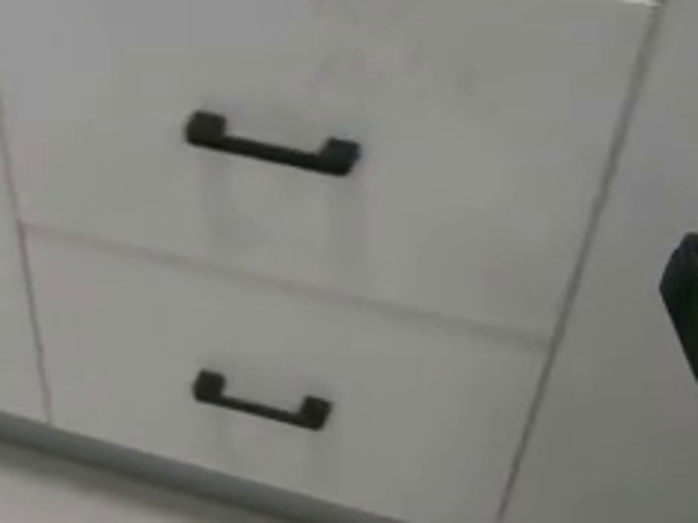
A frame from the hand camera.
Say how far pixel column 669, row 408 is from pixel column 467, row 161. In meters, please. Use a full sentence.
As the crow flies, pixel column 669, row 408 to pixel column 467, row 161 is 0.213 m.

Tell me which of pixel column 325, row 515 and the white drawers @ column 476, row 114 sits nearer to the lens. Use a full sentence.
Measured from the camera, the closer of pixel column 325, row 515 and the white drawers @ column 476, row 114 is the white drawers @ column 476, row 114.

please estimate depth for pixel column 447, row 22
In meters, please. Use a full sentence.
Seen from the camera, pixel column 447, row 22 lies at a depth of 0.514 m.

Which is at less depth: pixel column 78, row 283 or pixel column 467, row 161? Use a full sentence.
Of pixel column 78, row 283 and pixel column 467, row 161, the lower depth value goes to pixel column 467, row 161.

